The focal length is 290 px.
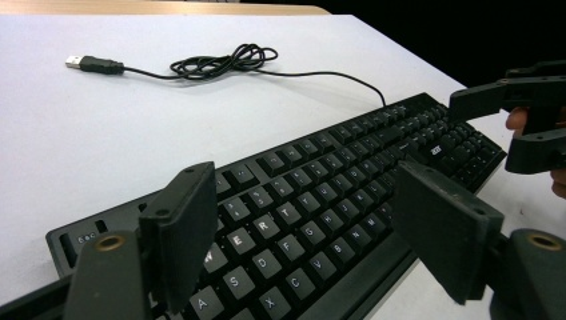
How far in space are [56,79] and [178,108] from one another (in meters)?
0.101

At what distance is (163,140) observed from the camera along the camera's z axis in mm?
229

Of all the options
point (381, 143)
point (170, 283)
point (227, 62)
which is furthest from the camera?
point (227, 62)

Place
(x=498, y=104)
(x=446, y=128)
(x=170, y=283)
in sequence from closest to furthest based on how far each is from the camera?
(x=170, y=283)
(x=498, y=104)
(x=446, y=128)

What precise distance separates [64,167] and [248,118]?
0.151m

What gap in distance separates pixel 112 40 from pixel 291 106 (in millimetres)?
203

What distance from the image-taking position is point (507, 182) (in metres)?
0.334

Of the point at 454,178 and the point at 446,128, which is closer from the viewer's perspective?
the point at 454,178

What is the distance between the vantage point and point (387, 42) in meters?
0.579

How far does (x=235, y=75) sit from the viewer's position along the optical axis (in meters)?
0.327

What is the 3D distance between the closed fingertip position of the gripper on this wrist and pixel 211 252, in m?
0.076

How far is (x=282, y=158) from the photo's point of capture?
8.80 inches

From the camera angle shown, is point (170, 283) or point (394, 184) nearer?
point (170, 283)

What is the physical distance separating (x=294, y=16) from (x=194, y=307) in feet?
1.671

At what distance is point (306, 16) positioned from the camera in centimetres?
54.3

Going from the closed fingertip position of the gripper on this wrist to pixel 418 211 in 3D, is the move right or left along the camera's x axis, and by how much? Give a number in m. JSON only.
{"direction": "right", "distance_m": 0.031}

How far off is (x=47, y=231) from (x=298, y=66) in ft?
1.050

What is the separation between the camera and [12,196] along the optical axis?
166mm

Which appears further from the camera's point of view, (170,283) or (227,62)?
(227,62)

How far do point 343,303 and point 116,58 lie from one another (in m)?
0.299

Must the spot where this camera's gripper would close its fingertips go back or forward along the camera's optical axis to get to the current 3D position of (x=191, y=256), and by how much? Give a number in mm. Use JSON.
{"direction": "back", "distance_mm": 37}

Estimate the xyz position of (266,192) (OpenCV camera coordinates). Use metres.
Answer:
(-0.011, 0.022, 0.193)

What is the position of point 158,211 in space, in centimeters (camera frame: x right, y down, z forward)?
(-2.9, 1.2, 6.8)

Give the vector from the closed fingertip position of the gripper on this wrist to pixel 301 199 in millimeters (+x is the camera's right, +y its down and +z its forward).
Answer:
(3, 19, 84)

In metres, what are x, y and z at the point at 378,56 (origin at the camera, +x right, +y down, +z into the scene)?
(0.165, -0.179, 0.500)

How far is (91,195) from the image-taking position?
180mm

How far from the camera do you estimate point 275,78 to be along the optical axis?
1.142 ft
